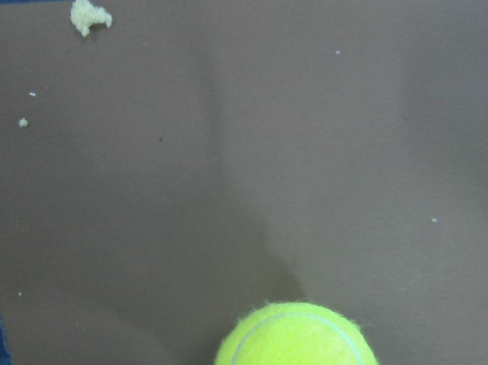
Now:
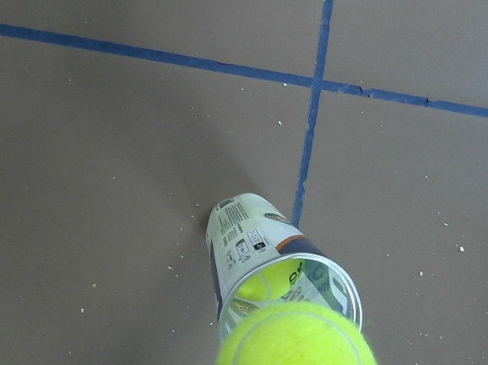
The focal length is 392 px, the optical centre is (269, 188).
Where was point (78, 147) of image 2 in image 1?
[368, 176]
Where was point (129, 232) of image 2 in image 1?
[471, 312]
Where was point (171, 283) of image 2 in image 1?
out of view
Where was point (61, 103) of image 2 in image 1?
[328, 101]
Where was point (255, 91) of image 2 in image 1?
out of view
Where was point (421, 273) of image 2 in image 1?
out of view
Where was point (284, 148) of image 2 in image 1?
out of view
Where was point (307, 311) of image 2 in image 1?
moved
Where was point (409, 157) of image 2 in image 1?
out of view
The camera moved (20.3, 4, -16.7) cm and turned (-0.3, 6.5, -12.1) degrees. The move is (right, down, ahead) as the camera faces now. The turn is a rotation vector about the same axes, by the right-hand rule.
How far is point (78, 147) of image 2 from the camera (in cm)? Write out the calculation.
Match in image 1: (368, 176)
Lens distortion: small
Corrected for the turn = (368, 176) rotated by (0.3, -6.5, 12.1) degrees = (323, 190)
Shift in x = 323 - 78 = 245 px
Pixels from centre = 323 - 269 = 54 px
Depth = (focal length × move right - pixels from centre × move ahead) / shift = (392 × 20.3 - 54 × (-16.7)) / 245 = (7957.6 - (-901.8)) / 245 = 8859.4 / 245 = 36.2 cm
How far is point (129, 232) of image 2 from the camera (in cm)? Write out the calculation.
Match in image 1: (471, 312)
Lens distortion: small
Corrected for the turn = (471, 312) rotated by (0.3, -6.5, 12.1) degrees = (389, 337)
Shift in x = 389 - 129 = 260 px
Pixels from centre = 389 - 269 = 120 px
Depth = (focal length × move right - pixels from centre × move ahead) / shift = (392 × 20.3 - 120 × (-16.7)) / 260 = (7957.6 - (-2004)) / 260 = 9961.6 / 260 = 38.3 cm
